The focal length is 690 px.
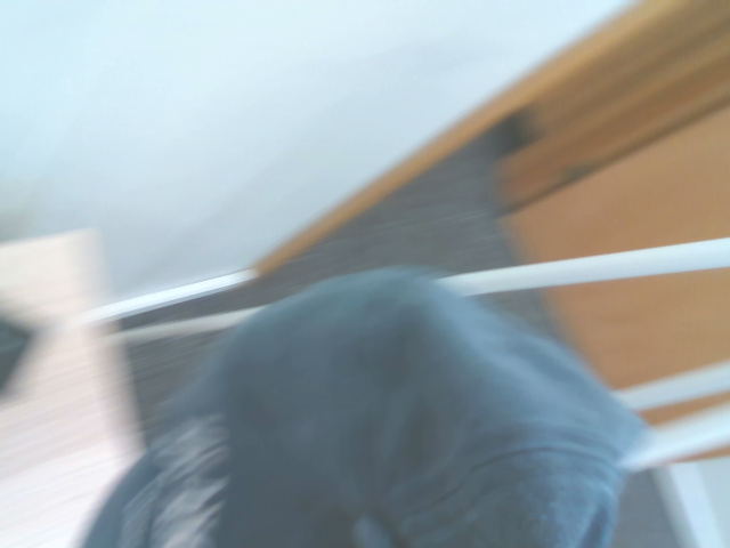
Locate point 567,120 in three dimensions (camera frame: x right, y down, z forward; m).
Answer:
(0.637, -0.470, 2.209)

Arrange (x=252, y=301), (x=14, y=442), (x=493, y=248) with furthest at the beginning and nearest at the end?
(x=493, y=248) > (x=252, y=301) > (x=14, y=442)

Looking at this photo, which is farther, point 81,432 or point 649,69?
point 649,69

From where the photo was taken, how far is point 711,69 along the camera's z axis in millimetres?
1832

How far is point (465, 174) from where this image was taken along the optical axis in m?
2.346

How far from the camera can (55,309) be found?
0.539m

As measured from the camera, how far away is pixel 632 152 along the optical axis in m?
2.053

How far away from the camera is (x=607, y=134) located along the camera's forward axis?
6.913ft

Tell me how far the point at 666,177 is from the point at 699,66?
0.302 metres

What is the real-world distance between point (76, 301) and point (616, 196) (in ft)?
6.048

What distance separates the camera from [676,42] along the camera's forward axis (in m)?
1.882

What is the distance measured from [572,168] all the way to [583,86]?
254 mm

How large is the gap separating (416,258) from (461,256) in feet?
0.624

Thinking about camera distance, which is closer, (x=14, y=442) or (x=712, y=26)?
(x=14, y=442)

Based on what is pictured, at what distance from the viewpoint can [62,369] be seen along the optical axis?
531 mm

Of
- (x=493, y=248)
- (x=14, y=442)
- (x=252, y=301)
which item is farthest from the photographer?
(x=493, y=248)

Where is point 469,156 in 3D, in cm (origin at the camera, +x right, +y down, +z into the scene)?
(35.2, -38.3, 237.6)

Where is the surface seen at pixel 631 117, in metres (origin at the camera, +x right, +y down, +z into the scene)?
(0.772, -0.442, 2.036)

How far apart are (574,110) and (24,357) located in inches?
77.83

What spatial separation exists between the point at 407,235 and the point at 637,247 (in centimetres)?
67.9

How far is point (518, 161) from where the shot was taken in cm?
239.2

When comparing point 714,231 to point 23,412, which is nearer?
point 23,412

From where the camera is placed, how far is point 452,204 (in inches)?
89.89
